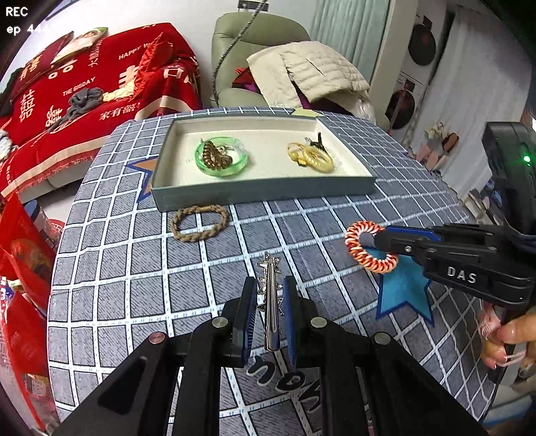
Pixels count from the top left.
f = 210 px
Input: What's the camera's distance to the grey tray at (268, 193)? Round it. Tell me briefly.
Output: About 9 inches.
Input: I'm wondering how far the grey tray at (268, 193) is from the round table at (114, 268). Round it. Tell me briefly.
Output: Roughly 7 inches.
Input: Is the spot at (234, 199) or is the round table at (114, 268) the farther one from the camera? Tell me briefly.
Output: Looks like the spot at (234, 199).
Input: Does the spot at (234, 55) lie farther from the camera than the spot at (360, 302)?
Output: yes
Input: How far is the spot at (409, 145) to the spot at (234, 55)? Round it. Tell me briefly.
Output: I'd say 92 inches.
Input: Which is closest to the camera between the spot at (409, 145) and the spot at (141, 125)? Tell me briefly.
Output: Looks like the spot at (141, 125).
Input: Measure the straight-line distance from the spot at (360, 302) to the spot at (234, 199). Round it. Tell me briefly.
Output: The distance is about 7 inches.
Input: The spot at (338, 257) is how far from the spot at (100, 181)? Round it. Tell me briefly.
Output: It comes to 14 inches.
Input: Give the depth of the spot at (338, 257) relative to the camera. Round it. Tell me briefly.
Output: Looks like 8 inches.
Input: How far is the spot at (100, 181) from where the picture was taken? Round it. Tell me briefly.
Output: That's 9 inches.
